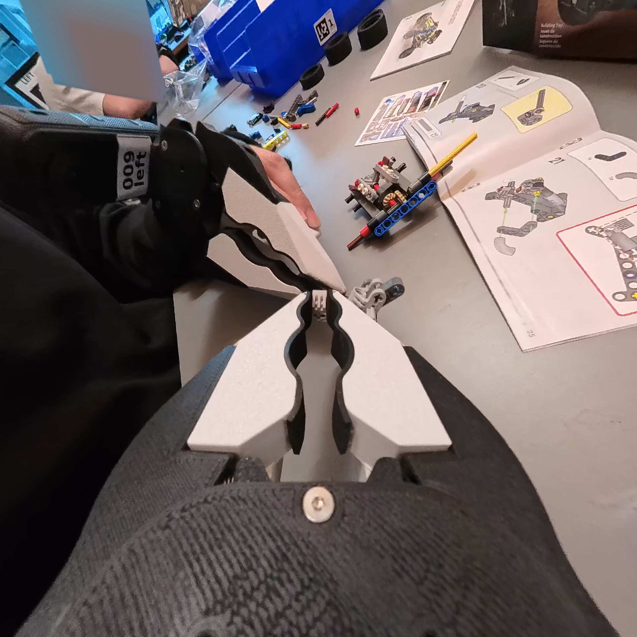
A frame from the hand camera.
Distance from the grey table near column 501, row 385 to the partly built chassis near column 396, row 203 (mm)? -> 159
Distance from pixel column 508, row 374 to the small grey lego subassembly near column 370, row 296 (mm)? -> 86
Distance from pixel column 525, row 158 to the open instruction booklet near column 517, row 241 (mm)? -> 77
Distance from pixel column 241, row 71 to pixel column 35, row 190 (mm)? -> 588
Distance from pixel column 8, row 126 to pixel column 557, row 207 (mm)? -> 284
Depth of the partly built chassis near column 396, row 203 from the viewer (mm)? -> 224
How much further from the camera does the open instruction booklet near column 517, row 241 appear to be than the small grey lego subassembly near column 370, row 296 (mm)? -> 36
depth of the grey table near column 501, row 385
Measure in mm. -> 143
